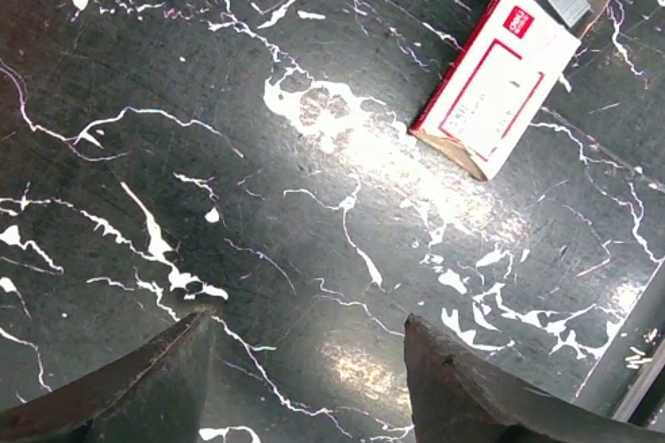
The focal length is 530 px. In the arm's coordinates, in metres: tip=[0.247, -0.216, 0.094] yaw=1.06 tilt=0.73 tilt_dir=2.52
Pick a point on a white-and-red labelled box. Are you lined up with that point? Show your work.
White-and-red labelled box: pixel (495, 87)
Where the gripper would land if lowered straight down: (287, 277)
Offset right in the image ≈ 0.083 m
Offset up in the image ≈ 0.082 m
Image right, in the arm's axes = (cos(yaw), sin(yaw)) = (cos(1.06), sin(1.06)) = (0.489, 0.872)
Image up, in the arm's axes = (-sin(yaw), cos(yaw)) = (-0.872, 0.489)
Move = offset right × image right + offset up × image up = 0.083 × (0.489, 0.872) + 0.082 × (-0.872, 0.489) = (-0.031, 0.112) m
New position = tip + move = (0.247, -0.216) + (-0.031, 0.112) = (0.216, -0.104) m
Distance to move = √((-0.031)² + 0.112²) = 0.116 m
Lined up (within 0.02 m)? 0.116 ≥ 0.02, so no
